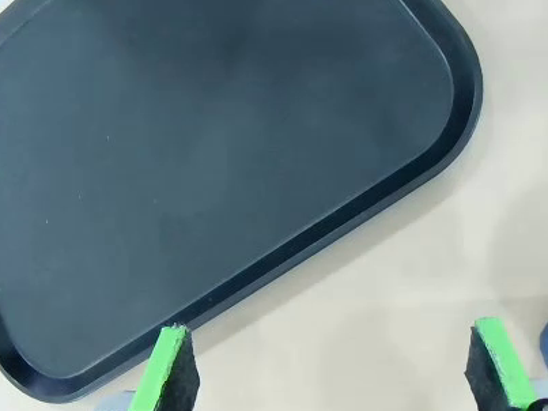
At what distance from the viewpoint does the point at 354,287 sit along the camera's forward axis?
250 millimetres

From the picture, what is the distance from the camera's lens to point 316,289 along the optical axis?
0.833 feet

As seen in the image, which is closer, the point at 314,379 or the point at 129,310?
the point at 314,379

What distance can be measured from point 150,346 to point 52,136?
147 millimetres

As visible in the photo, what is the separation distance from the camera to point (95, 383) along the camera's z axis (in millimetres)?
261

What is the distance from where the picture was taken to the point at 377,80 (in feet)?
0.836

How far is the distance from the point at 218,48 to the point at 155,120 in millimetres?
55

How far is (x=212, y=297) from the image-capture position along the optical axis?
10.21 inches

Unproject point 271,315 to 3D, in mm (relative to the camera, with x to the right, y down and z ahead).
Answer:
(-2, 58, 257)

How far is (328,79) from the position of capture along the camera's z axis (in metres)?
0.261

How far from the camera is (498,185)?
0.238m

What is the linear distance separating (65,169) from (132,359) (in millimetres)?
123

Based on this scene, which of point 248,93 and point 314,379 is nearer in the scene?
point 314,379

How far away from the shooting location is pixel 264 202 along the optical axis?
0.856 feet

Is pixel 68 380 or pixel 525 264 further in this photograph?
pixel 68 380

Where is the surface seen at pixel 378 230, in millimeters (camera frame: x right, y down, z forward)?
(54, 13, 250)

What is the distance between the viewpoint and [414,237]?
0.246m

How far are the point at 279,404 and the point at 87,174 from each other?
174 millimetres

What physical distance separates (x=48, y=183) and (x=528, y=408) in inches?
11.44

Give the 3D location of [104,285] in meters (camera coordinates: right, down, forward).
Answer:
(-0.101, 0.046, 0.277)

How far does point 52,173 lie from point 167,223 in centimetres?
9.0
